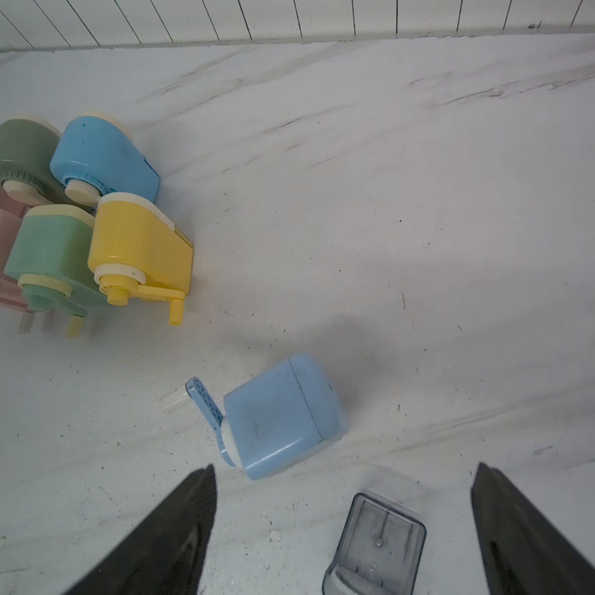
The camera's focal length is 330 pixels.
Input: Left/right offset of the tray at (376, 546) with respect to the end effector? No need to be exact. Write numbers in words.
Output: right two centimetres
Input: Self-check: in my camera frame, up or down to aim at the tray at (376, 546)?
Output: down
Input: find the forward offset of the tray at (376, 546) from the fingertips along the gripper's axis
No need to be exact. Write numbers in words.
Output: eight centimetres
